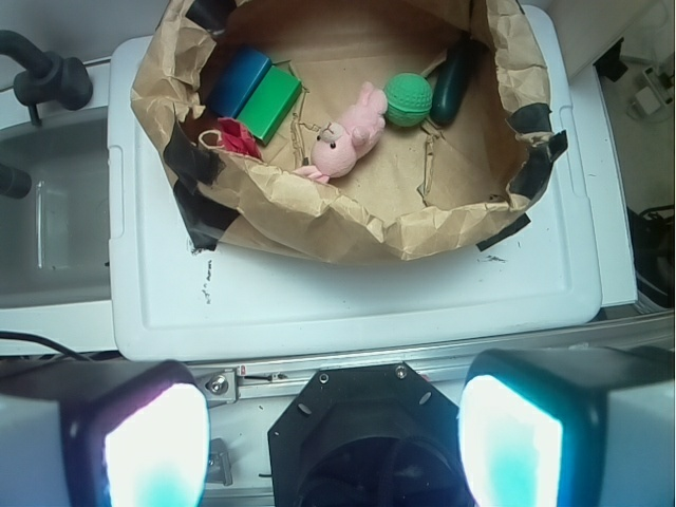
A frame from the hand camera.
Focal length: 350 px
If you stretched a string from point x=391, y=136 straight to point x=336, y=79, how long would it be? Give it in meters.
Just about 0.067 m.
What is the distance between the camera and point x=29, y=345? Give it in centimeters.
It's about 29.3 cm away.
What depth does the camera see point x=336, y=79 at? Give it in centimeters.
About 28.8 cm.
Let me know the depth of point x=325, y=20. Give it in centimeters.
Looks like 27.5 cm.
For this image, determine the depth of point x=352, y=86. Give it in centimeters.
About 28.7 cm from the camera.
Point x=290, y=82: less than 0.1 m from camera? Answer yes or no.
no
